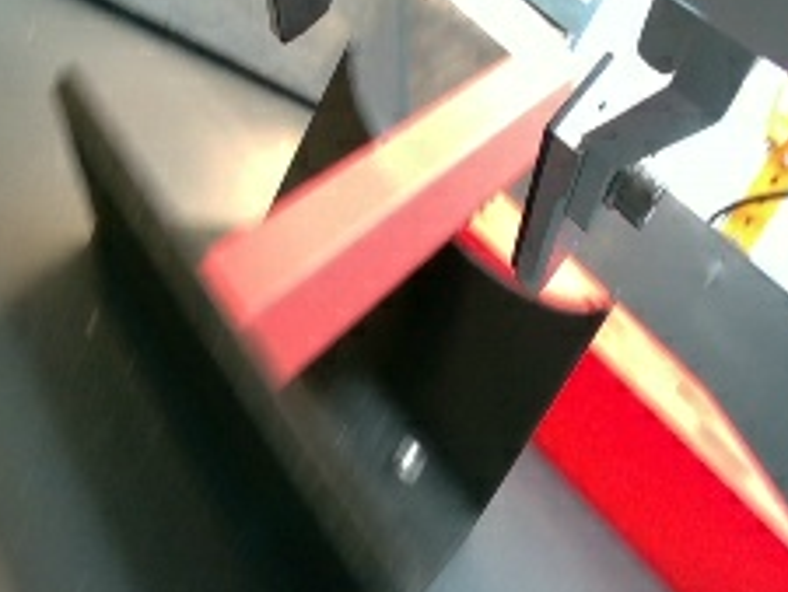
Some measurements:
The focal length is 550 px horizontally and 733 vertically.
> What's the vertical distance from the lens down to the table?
It's 8.9cm up.
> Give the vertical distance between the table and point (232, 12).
Its height is 2.6cm.
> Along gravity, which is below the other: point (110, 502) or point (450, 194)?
It's point (110, 502).
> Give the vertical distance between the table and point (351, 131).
Its height is 5.4cm.
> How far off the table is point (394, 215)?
It's 5.7cm up.
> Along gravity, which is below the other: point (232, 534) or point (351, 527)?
Point (232, 534) is lower.
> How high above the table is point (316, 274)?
Its height is 4.2cm.
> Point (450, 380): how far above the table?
It's 2.6cm up.
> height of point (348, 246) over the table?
It's 4.9cm up.
